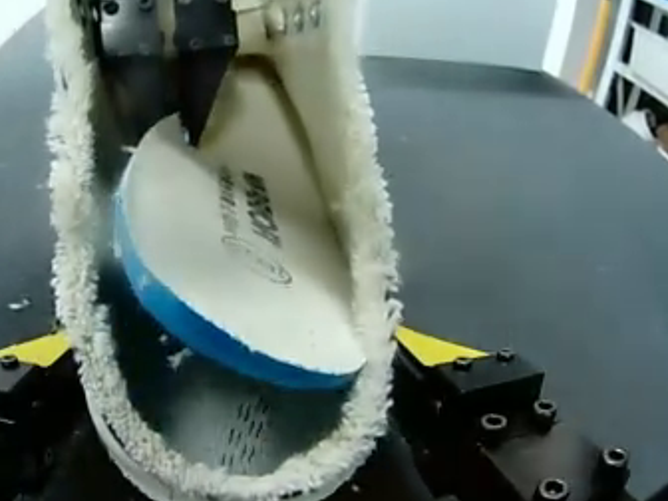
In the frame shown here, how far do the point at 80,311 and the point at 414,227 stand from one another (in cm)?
14.7

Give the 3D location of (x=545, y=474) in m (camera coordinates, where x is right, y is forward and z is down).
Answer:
(0.037, 0.057, 0.038)

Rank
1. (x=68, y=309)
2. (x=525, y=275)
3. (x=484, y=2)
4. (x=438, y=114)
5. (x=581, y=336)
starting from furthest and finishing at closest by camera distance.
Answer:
(x=484, y=2)
(x=438, y=114)
(x=525, y=275)
(x=581, y=336)
(x=68, y=309)

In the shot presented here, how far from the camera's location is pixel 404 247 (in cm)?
17.9

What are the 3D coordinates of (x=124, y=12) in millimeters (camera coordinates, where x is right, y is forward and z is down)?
(-67, 110, -78)

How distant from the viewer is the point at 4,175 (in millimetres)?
160

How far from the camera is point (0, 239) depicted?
0.434 feet

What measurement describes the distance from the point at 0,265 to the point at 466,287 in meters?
0.18

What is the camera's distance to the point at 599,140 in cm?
33.5

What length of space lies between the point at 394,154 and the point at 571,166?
15.1cm

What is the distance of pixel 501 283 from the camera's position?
17.2cm

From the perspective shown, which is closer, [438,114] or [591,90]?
[438,114]

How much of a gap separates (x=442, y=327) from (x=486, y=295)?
1.14 inches

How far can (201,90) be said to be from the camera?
12.9 cm

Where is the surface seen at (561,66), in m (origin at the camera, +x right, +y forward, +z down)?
(1.270, 1.854, -0.888)

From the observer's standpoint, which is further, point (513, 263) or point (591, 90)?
point (591, 90)

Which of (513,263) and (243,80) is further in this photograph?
(513,263)

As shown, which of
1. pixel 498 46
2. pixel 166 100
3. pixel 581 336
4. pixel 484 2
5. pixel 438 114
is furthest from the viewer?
pixel 498 46

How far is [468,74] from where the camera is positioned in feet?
1.29

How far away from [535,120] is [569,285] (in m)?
0.21

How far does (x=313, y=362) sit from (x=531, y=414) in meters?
0.05

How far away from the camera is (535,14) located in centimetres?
42.2

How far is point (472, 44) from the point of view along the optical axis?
0.42m
